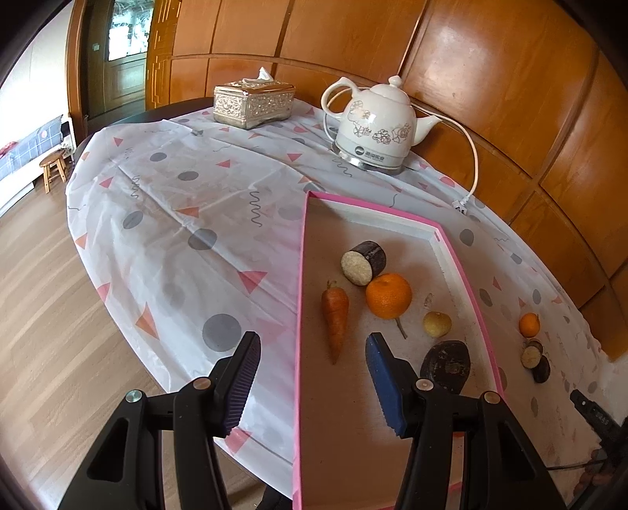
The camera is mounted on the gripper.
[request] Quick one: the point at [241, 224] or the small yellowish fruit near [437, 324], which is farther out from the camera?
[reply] point at [241, 224]
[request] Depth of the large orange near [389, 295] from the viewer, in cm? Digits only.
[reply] 18.9
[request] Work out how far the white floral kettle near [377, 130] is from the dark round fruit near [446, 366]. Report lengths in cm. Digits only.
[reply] 37.9
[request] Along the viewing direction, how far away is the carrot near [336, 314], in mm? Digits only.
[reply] 186
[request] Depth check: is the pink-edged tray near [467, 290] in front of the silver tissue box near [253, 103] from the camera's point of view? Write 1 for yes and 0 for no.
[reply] 1
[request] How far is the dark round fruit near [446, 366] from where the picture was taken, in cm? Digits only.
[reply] 16.4
